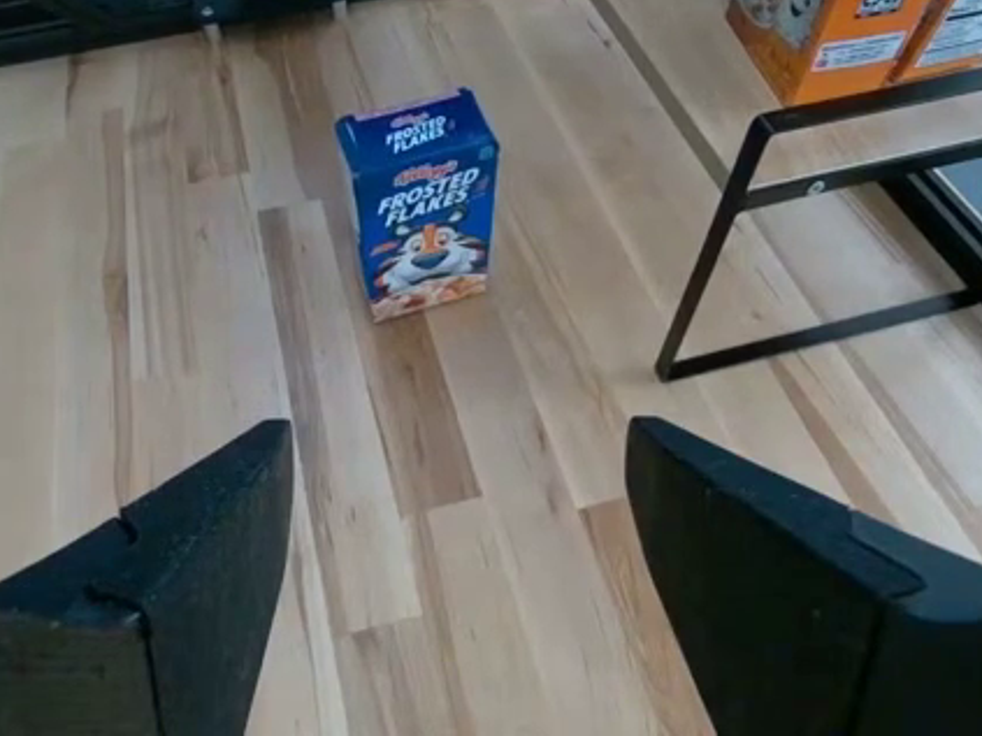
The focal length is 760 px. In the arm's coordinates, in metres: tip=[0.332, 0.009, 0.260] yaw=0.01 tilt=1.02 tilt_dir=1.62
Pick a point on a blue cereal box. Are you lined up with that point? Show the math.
Blue cereal box: at (421, 145)
Going straight down, the gripper lands: below the picture
Offset right in the picture: about -0.009 m
Offset up in the picture: about 0.234 m
Picture right, in the arm's axes = (cos(yaw), sin(yaw)) = (cos(0.01), sin(0.01)) = (1.000, 0.010)
Picture up, in the arm's axes = (-sin(yaw), cos(yaw)) = (-0.010, 1.000)
Move = offset right * picture right + offset up * picture up = -0.009 * (1.000, 0.010) + 0.234 * (-0.010, 1.000) = (-0.011, 0.234) m
New position = tip + move = (0.332, 0.009) + (-0.011, 0.234) = (0.321, 0.243) m
Distance to move = sqrt((-0.011)^2 + 0.234^2) = 0.234 m
Lined up (within 0.02 m)? 0.234 >= 0.02, so no
